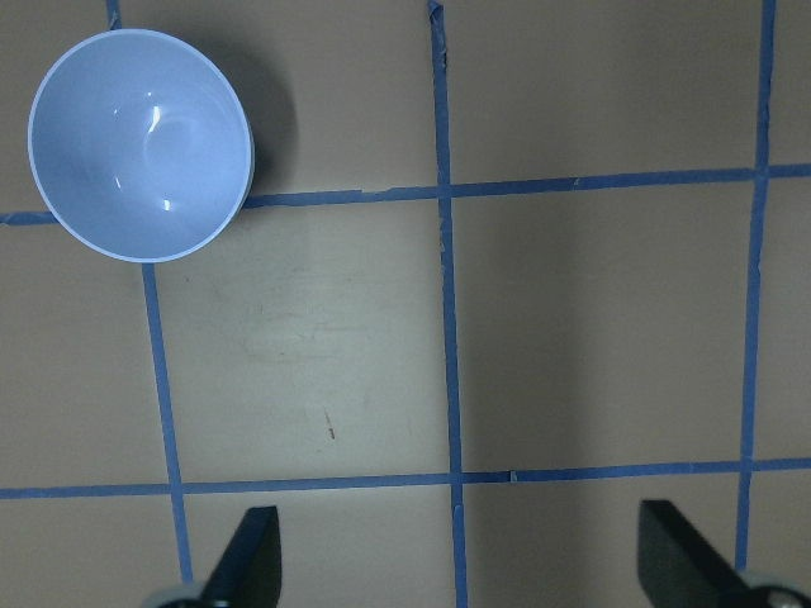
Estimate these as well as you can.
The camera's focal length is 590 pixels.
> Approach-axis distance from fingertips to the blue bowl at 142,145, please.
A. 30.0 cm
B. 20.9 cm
A.
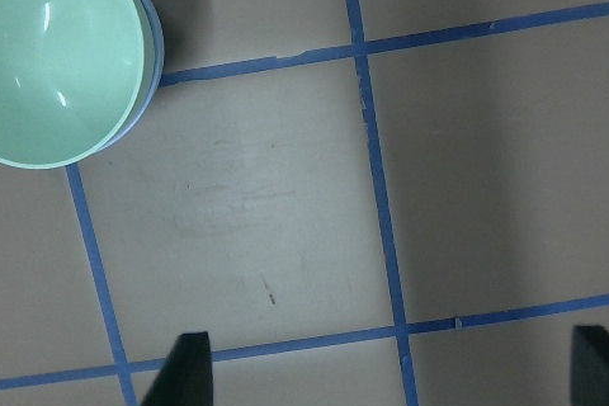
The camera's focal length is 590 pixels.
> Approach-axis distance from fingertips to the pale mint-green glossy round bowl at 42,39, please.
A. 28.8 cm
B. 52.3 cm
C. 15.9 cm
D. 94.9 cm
A.
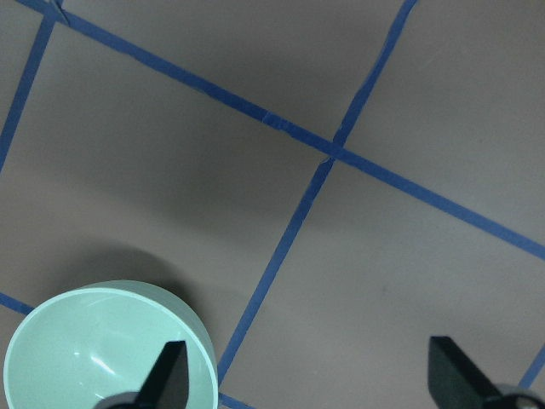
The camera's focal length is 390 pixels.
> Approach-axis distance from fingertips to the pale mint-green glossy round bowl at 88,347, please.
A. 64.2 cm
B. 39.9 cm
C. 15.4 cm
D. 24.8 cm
C.
